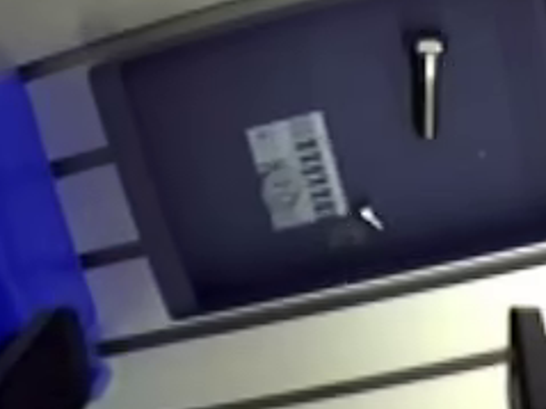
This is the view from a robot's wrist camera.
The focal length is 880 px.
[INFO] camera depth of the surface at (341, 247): 0.414 metres
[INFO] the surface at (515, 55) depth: 0.371 metres
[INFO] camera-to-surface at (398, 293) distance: 0.429 metres
